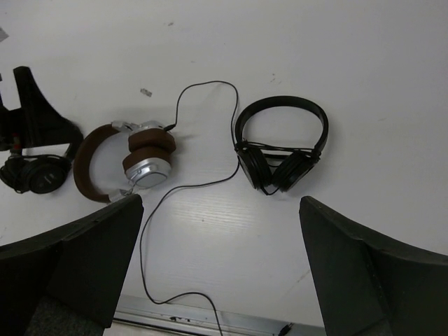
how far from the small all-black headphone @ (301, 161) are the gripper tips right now 270 mm
